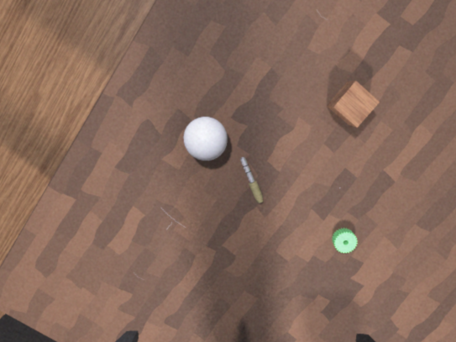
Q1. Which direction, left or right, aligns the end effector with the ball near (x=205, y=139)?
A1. left

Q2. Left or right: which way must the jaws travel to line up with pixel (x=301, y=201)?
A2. right

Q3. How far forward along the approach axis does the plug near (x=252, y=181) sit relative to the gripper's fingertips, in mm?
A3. about 246 mm

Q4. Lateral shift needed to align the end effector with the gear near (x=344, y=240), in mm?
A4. right 112 mm

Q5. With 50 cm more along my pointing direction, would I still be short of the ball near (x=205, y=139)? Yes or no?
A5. no

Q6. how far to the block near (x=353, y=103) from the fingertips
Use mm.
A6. about 259 mm

